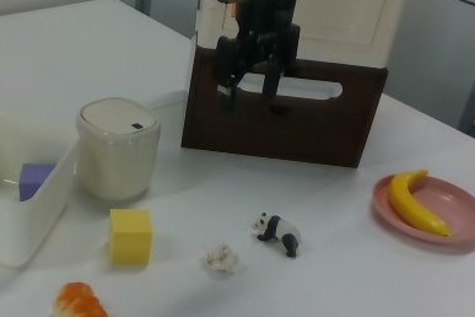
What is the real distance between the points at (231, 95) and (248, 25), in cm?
9.7
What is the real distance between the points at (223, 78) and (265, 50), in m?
0.079
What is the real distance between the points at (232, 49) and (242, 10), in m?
0.056
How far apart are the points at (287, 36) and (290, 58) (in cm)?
3.4
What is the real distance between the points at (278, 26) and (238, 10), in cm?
5.7
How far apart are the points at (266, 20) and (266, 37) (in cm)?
4.5
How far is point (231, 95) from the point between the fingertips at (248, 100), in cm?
5.4
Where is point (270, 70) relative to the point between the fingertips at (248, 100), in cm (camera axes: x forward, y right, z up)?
1.1, 3.3, 4.3
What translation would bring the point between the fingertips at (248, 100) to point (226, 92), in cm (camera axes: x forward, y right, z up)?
-4.9, -3.8, 0.5
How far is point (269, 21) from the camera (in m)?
0.963
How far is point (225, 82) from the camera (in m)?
0.988
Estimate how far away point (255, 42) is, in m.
0.993
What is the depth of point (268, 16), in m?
0.960
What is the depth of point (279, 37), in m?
1.022
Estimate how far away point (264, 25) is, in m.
0.966
